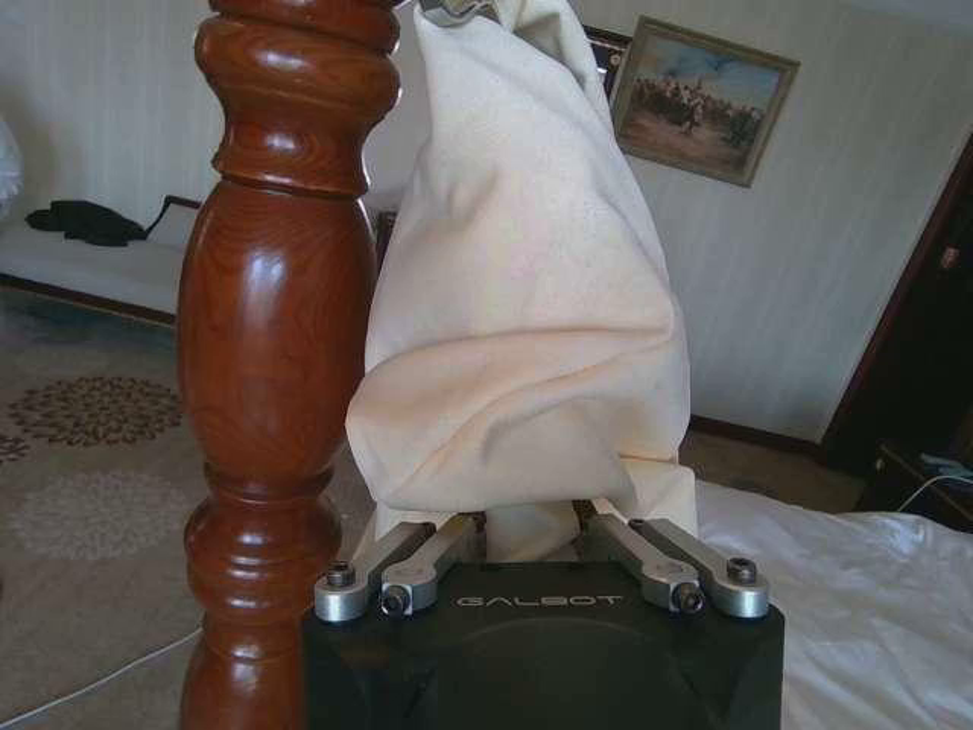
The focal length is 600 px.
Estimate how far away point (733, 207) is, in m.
3.172
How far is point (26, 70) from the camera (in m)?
3.024
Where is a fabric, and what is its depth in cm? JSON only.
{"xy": [873, 589], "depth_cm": 128.4}
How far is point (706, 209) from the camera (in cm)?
317.8
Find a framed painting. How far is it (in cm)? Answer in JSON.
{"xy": [701, 98], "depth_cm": 298.3}
